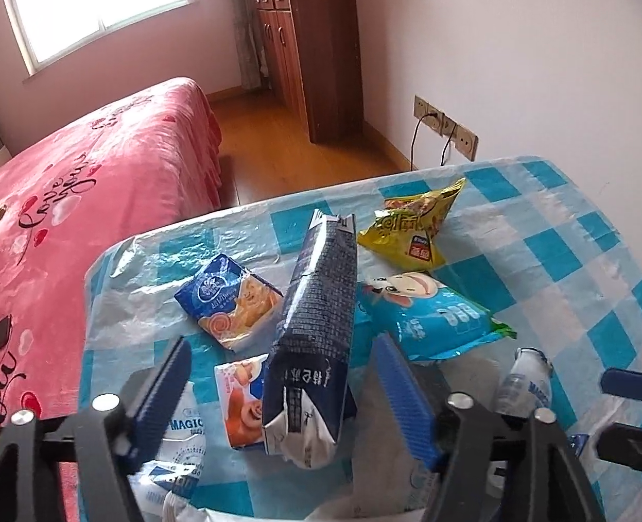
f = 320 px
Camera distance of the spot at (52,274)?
407 millimeters.
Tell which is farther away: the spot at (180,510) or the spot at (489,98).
The spot at (489,98).
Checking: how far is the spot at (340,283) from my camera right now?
143 millimeters.
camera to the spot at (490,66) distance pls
631 millimeters.
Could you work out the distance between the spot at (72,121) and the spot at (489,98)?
2757 millimeters.
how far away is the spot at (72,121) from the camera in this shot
1765 millimeters.
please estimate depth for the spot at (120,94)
1823 millimeters.
